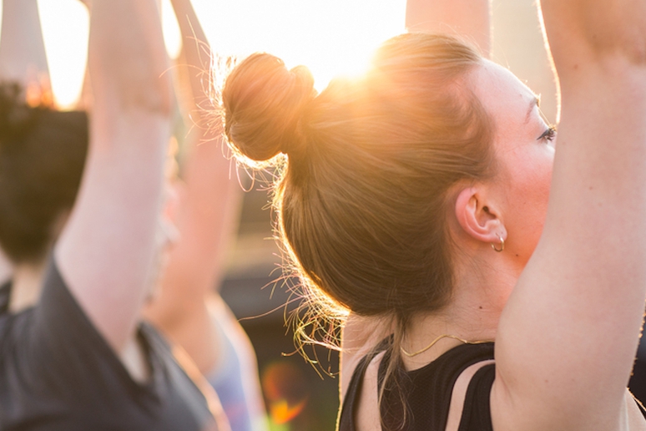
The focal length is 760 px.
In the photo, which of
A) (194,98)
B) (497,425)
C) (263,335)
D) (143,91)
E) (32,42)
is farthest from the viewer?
(263,335)

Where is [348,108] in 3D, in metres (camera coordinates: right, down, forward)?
(0.04, -0.17, 1.24)

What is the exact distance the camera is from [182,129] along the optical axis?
15.0 feet

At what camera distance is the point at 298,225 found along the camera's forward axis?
4.34 ft

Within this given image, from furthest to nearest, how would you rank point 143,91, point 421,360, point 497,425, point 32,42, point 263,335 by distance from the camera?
point 263,335 > point 32,42 > point 143,91 > point 421,360 > point 497,425

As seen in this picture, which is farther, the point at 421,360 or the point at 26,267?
the point at 26,267

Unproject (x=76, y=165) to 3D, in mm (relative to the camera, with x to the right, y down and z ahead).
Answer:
(-692, -139, 2127)

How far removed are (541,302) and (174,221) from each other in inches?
66.1

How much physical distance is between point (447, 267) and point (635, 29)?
0.48 meters

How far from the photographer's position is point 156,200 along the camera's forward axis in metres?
1.75

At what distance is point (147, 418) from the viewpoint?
179 cm

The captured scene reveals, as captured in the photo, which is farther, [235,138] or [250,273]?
[250,273]

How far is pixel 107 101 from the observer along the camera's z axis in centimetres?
172

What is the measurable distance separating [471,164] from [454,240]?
0.41 feet

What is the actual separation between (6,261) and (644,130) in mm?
1997

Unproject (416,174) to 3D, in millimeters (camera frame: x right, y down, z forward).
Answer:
(145, -62, 1179)

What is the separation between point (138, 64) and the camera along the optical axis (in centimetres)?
169

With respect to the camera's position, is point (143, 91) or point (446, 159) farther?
point (143, 91)

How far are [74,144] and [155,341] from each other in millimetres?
616

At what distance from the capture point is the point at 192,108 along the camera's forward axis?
238 centimetres

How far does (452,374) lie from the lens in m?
1.12

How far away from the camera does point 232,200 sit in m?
2.43

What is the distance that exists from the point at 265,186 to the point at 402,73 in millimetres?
556
